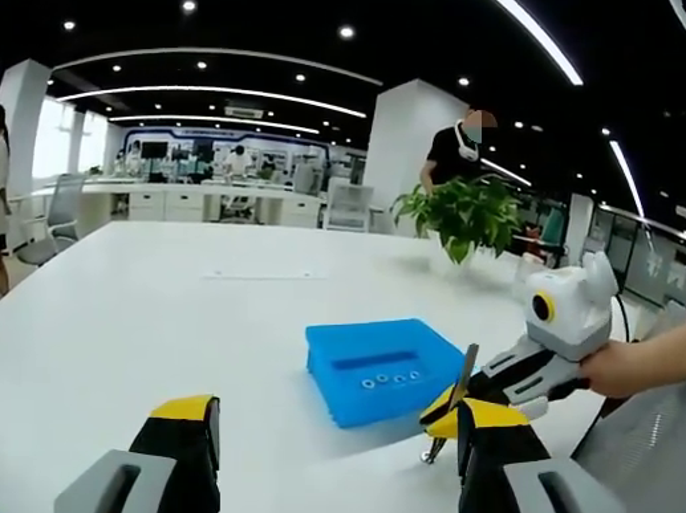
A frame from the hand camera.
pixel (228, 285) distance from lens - 0.51 metres.
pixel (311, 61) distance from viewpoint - 3.21 metres.
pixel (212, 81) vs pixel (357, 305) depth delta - 3.24 metres.
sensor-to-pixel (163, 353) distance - 0.28 metres.
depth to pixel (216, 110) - 4.66 metres.
